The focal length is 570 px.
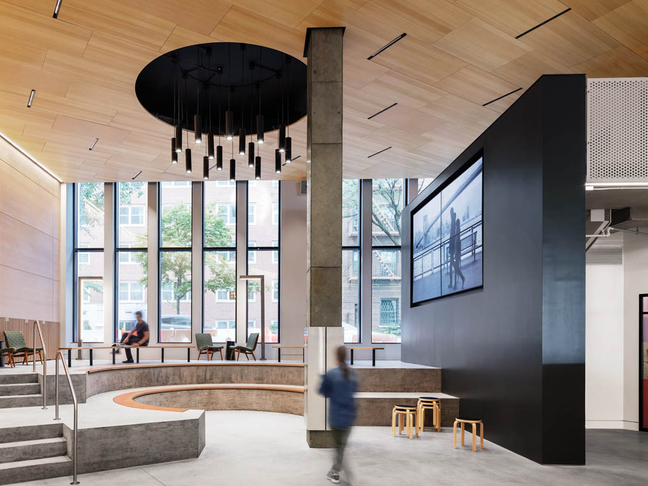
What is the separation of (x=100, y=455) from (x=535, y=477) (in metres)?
4.47

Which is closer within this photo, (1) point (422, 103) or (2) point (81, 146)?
(1) point (422, 103)

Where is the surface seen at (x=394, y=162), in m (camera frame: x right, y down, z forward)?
(1.59, -1.83, 13.08)

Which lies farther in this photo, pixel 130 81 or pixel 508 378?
pixel 130 81

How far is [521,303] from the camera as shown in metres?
6.88

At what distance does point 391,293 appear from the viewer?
16.5 m

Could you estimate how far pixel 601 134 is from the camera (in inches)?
271

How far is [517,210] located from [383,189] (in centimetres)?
970

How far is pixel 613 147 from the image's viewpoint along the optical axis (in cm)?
688

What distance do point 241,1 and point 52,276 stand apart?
10151 millimetres

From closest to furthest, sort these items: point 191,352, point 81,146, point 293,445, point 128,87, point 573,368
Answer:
point 573,368
point 293,445
point 128,87
point 81,146
point 191,352

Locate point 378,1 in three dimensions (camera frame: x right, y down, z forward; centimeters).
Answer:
(62, -277, 657)

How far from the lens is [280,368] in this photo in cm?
1200

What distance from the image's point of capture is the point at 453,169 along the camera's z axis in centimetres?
1003

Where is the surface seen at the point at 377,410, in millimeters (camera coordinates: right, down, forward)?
(839, 2633, 8964)

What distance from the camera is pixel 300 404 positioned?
10.4 meters

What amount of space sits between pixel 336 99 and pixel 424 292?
5.80 metres

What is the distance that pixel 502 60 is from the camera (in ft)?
26.0

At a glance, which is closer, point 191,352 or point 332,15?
point 332,15

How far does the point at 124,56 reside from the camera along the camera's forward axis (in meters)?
7.84

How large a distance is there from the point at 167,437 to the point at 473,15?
6031mm

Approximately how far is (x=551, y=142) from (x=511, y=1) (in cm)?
166

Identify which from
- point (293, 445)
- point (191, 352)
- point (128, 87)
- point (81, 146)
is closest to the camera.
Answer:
point (293, 445)
